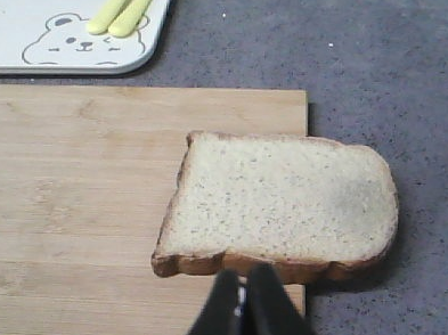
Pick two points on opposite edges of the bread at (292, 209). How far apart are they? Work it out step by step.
Physical span ≈ 13.7 cm
Endpoints: (170, 203), (397, 215)
Apparent span = sqrt((397 - 170)^2 + (215 - 203)^2) = 227 px
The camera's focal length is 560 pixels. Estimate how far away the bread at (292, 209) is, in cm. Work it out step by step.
Depth = focal length * physical span / apparent span = 560 * 13.7 / 227 = 33.8 cm
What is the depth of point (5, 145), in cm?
41.7
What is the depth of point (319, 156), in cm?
36.7
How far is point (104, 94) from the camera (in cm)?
45.7
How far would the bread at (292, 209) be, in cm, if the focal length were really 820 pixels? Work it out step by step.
Depth = focal length * physical span / apparent span = 820 * 13.7 / 227 = 49.5 cm
